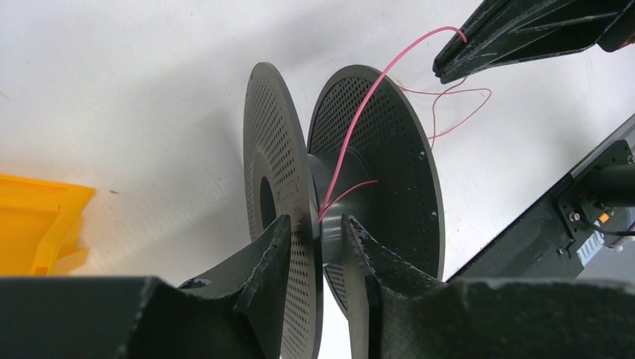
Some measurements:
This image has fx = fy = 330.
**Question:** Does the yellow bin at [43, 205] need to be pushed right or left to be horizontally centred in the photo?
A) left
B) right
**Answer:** B

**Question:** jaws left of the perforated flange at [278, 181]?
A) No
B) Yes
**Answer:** A

